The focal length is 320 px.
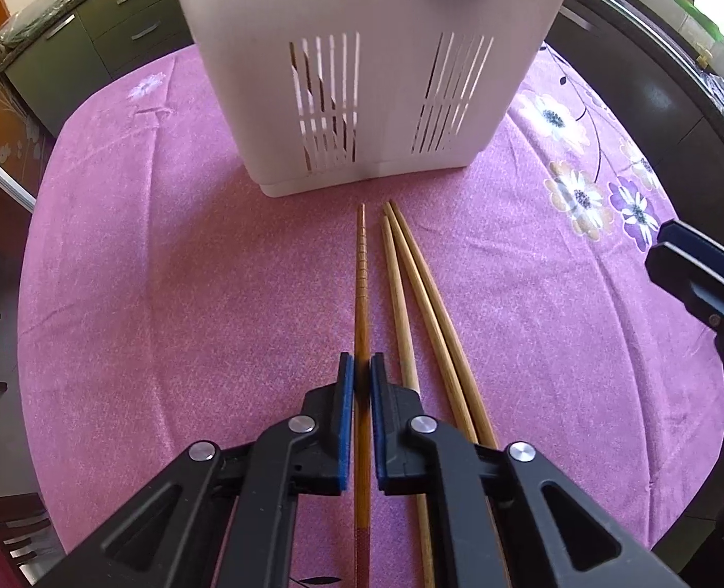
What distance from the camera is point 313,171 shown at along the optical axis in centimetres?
15.0

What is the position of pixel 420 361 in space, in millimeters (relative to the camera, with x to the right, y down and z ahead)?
(27, 32, 146)

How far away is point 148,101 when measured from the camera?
0.20m

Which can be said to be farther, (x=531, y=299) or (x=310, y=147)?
(x=531, y=299)

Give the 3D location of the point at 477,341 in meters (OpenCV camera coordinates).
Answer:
(0.057, 0.024, 0.149)

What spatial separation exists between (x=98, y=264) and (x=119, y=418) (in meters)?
0.10

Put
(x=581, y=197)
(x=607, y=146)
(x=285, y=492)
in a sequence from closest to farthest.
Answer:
(x=285, y=492) → (x=581, y=197) → (x=607, y=146)

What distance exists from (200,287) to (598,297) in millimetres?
234

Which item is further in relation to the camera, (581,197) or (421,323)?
(581,197)

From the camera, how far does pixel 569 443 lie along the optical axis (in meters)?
0.13

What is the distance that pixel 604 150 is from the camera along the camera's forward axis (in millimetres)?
200

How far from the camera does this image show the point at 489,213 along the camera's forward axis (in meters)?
0.17

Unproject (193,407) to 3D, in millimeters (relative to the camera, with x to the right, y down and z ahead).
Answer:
(-83, 57, 134)

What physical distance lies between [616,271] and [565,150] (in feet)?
0.34

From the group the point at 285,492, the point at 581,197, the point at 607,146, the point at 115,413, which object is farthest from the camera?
the point at 607,146

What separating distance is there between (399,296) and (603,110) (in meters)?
0.32

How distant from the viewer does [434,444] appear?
7.2 centimetres

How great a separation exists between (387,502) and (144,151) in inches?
10.82

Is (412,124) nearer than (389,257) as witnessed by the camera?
Yes

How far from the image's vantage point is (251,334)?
0.478 ft

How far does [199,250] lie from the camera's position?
15.7cm

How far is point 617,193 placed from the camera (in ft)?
0.61

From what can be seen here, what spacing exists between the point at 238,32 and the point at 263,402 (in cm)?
14.8
